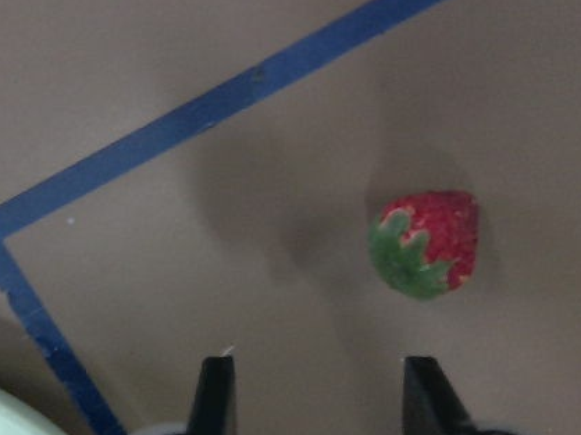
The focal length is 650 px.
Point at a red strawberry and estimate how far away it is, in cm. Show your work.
Location: (423, 238)
Edge pixels: (369, 245), (476, 245)
Span in the image = 476 - 369 = 107 px
Real span ≈ 3.0 cm
Distance = focal length × real span / span in the image = 650 × 3.0 / 107 = 18.2 cm
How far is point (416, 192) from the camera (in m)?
0.204
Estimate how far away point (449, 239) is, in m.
0.179
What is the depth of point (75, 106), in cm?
19.3
